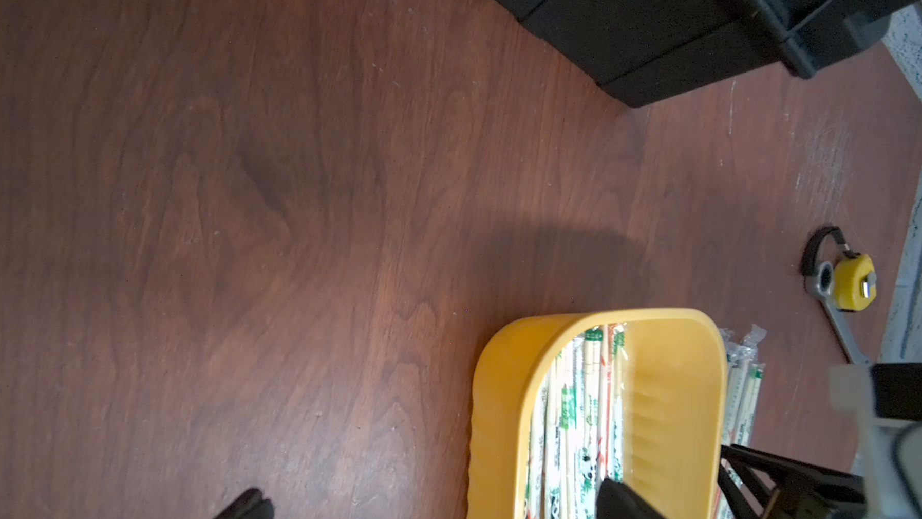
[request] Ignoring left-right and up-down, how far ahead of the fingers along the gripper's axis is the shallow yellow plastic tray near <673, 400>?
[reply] 12.4 cm
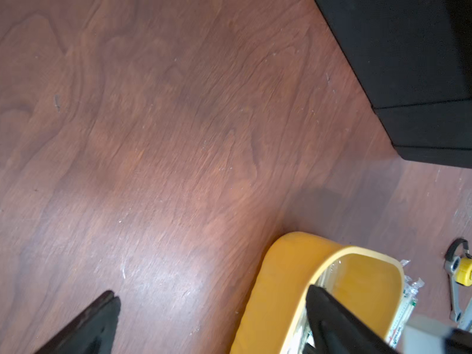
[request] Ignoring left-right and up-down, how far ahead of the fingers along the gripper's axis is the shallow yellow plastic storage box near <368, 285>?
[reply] 9.3 cm
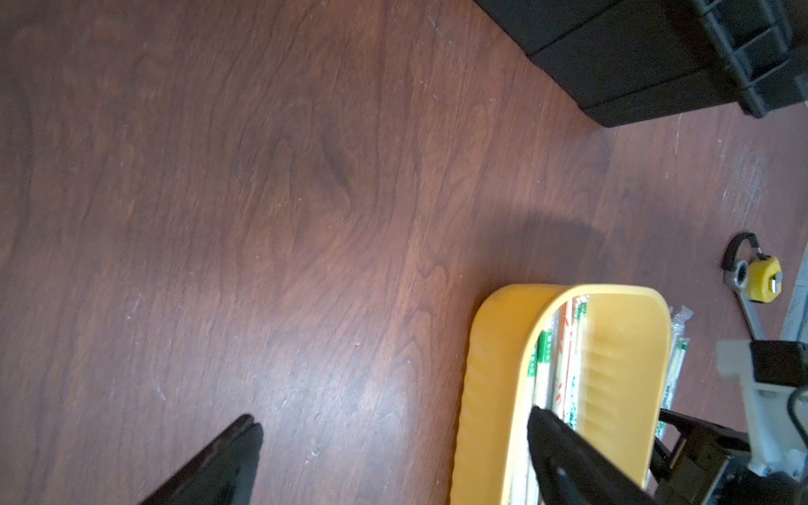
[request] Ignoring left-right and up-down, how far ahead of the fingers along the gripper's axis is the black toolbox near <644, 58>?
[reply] 14.8 cm
